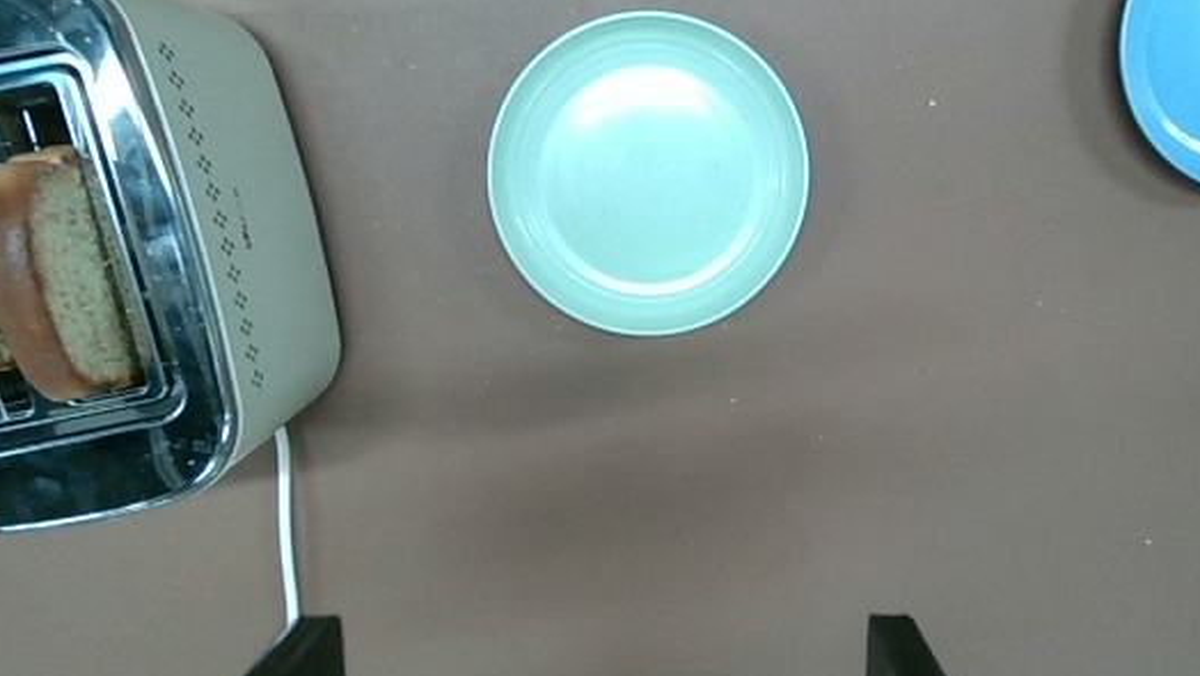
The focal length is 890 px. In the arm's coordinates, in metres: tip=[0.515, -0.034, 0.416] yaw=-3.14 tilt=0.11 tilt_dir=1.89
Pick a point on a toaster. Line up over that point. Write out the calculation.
Toaster: at (44, 53)
Spot straight below the gripper: (625, 270)
Error right in the image ≈ -0.238 m
Error up in the image ≈ 0.126 m
Image right, in the arm's axes = (cos(yaw), sin(yaw)) = (cos(-3.14), sin(-3.14)) = (-1.000, -0.002)
Image up, in the arm's axes = (-sin(yaw), cos(yaw)) = (0.002, -1.000)
Move = error right * image right + error up * image up = -0.238 * (-1.000, -0.002) + 0.126 * (0.002, -1.000) = (0.238, -0.126) m
Goal = tip + move = (0.515, -0.034) + (0.238, -0.126) = (0.753, -0.160) m
Distance to move = sqrt(0.238^2 + (-0.126)^2) = 0.269 m
Lined up before moving (within 0.02 m)? 0.269 >= 0.02, so no
